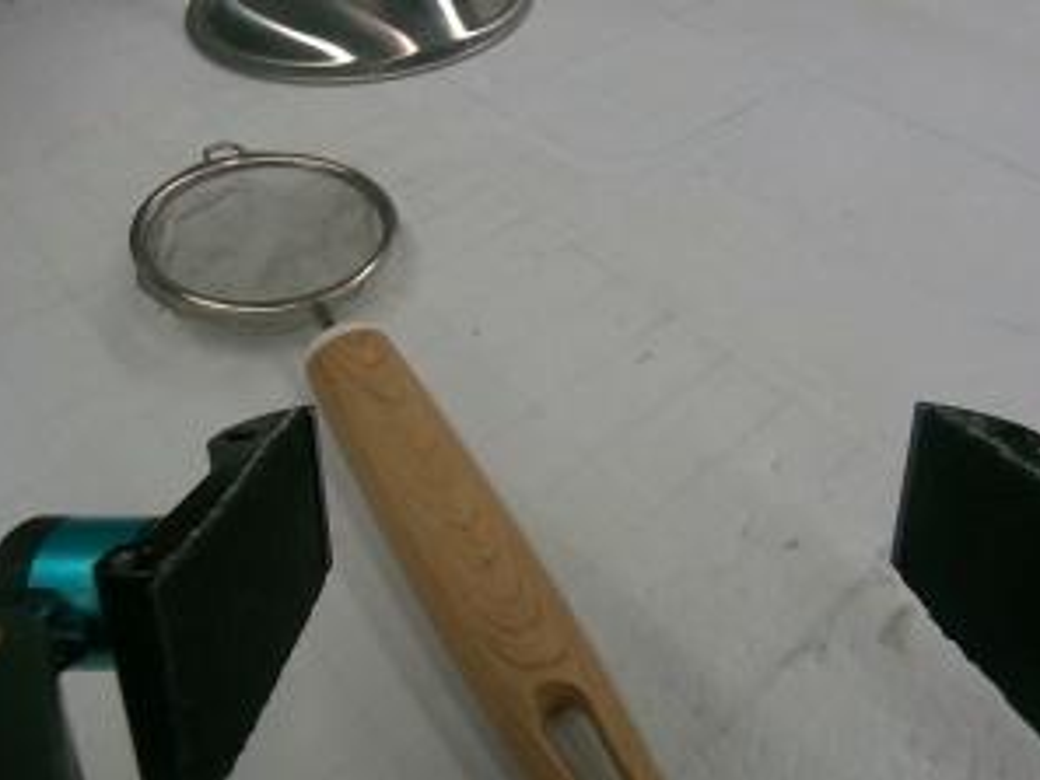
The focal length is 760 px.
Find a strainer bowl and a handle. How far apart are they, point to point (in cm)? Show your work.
Strainer bowl: pixel (264, 229), depth: about 22.7 cm
Handle: pixel (467, 561), depth: about 13.9 cm
Offset across the image: about 10.7 cm
Depth offset = 22.7 - 13.9 = 8.8 cm
Distance = sqrt(offset across the image^2 + depth offset^2) = sqrt(10.7^2 + 8.8^2) = 13.9 cm
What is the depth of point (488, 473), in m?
0.173
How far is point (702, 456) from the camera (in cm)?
17.4
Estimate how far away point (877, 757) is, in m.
0.132
